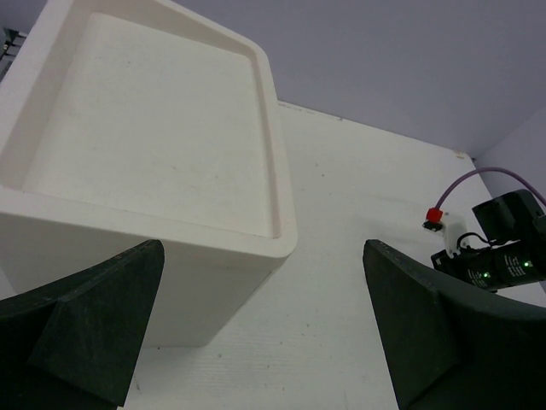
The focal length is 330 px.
Looking at the image, how far left or right of the fingertips is the white container located at x=141, y=134 (cm)?
About 9.6 cm left, I think.
Question for the scene: gripper goes 20 cm ahead in its facing direction — is the white container located at x=141, y=134 still beyond it? (yes/no)
No
